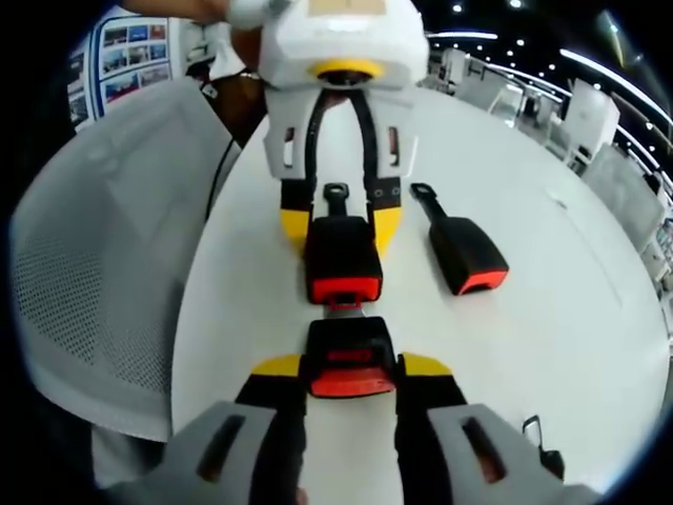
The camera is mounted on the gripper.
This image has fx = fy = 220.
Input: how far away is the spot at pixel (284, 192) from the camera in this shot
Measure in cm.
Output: Estimated at 14.4 cm.
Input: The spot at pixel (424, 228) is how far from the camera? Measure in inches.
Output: I'd estimate 8.2 in.
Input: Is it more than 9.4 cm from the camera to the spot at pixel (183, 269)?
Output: yes
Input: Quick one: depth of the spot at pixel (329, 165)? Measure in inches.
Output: 11.3 in from the camera.
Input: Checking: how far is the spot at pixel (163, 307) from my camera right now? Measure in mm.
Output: Estimated at 149 mm.
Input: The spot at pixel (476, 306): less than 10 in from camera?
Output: yes
